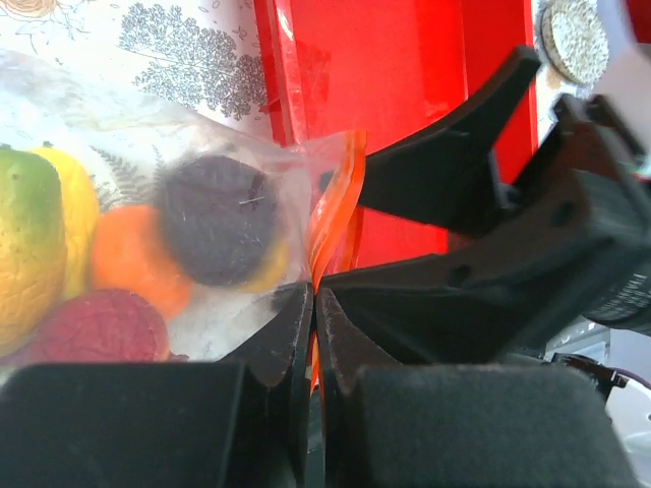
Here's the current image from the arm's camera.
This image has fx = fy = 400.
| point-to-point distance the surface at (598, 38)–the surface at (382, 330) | 69 centimetres |
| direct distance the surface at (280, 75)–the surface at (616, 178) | 23 centimetres |
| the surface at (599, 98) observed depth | 15 centimetres |
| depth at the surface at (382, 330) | 15 centimetres |
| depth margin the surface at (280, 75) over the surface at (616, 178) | 18 centimetres |
